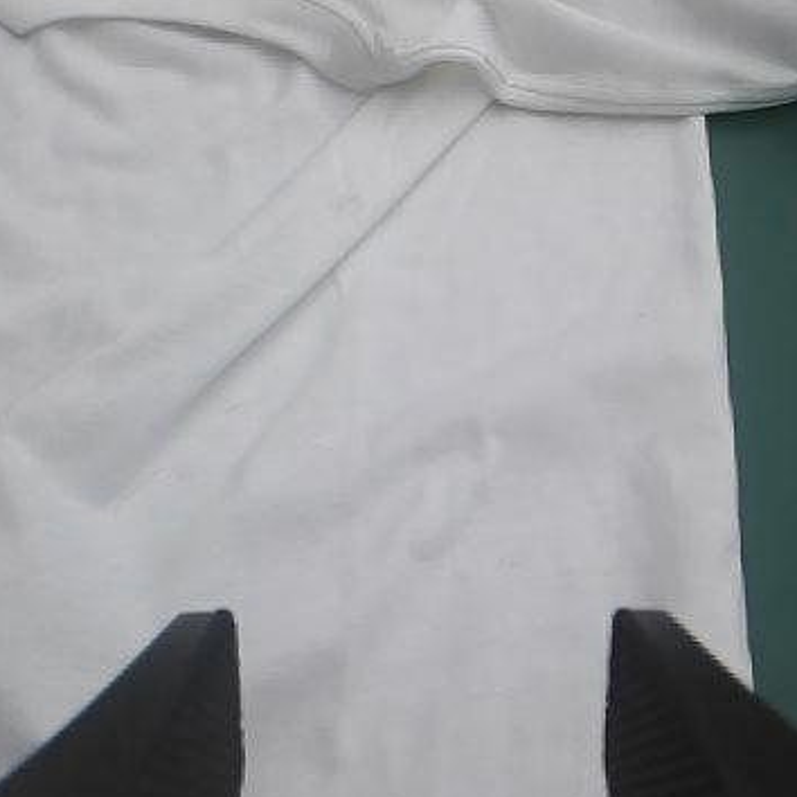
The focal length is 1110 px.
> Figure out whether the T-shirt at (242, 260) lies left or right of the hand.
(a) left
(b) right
a
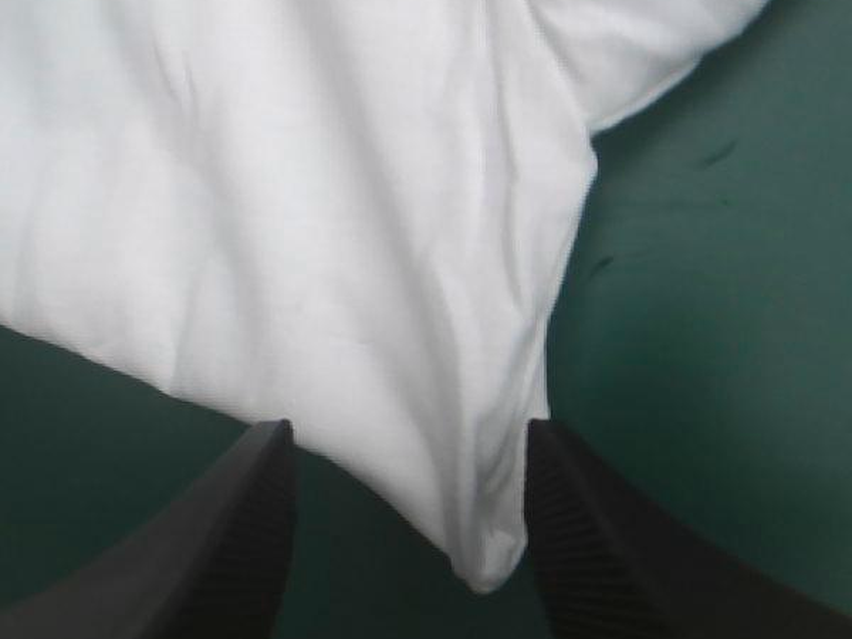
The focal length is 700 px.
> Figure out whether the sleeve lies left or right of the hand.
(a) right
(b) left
a
